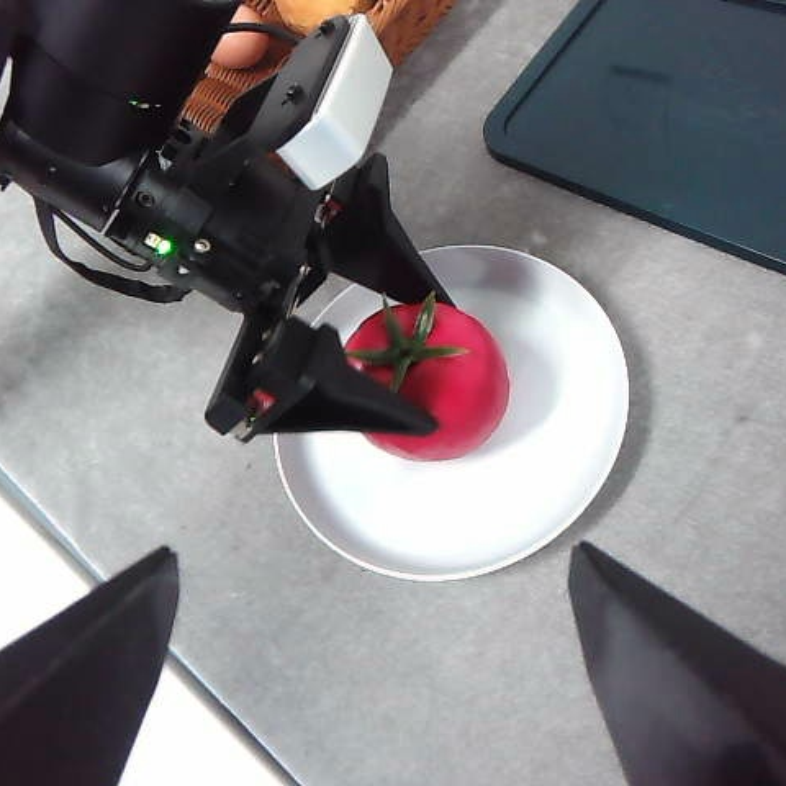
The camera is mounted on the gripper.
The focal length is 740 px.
**For the tomato at <431, 347>, what's the left/right correction for the gripper? Tell me briefly.**
1.0 inches to the right, more or less.

**In the approach direction, what's the distance between the fingertips and the plate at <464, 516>? Tell me briefly.**
Estimated 8.3 inches.

**Which side of the fingers is the plate on, and how far over? Tell me briefly.**
Around 1.7 inches to the right.

**Question for the scene: gripper goes 4 inches ahead in its facing direction — is the tomato at <431, 347> still beyond it?**
yes

